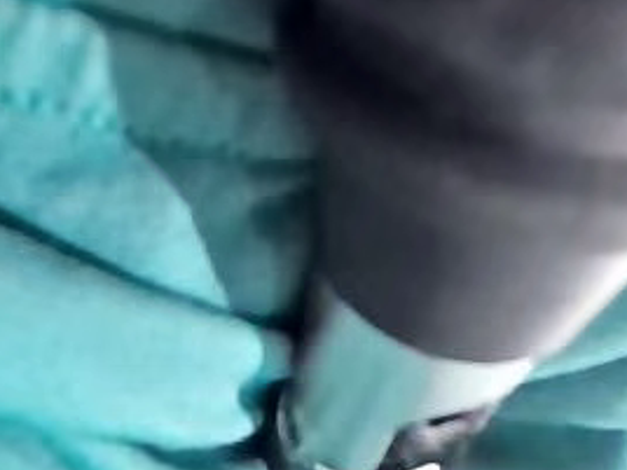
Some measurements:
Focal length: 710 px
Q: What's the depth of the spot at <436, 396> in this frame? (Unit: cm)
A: 9.9 cm.
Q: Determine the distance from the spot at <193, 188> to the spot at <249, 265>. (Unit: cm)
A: 1.3 cm.
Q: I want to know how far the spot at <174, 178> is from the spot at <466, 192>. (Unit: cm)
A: 3.3 cm.
